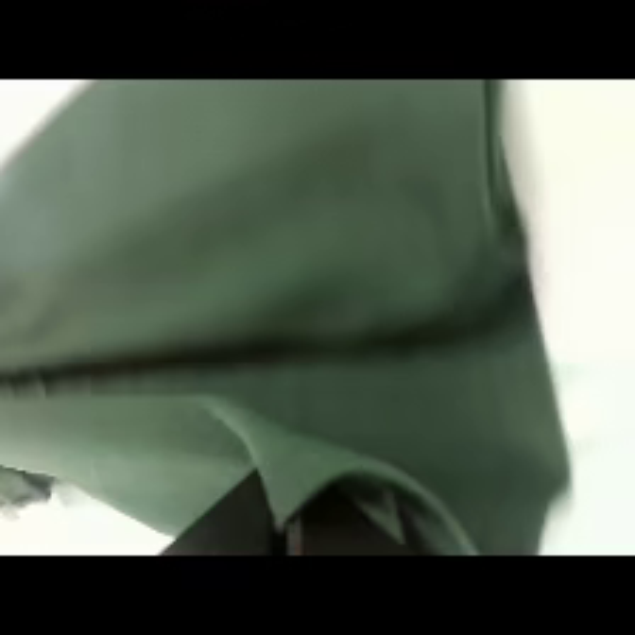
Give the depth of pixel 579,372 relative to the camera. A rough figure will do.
About 20 cm

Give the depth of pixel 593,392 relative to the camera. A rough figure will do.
About 20 cm

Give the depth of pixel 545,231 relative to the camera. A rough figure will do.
About 19 cm

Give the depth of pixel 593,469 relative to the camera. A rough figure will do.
About 20 cm

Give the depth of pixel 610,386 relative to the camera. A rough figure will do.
About 19 cm

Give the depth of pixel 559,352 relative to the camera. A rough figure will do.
About 20 cm

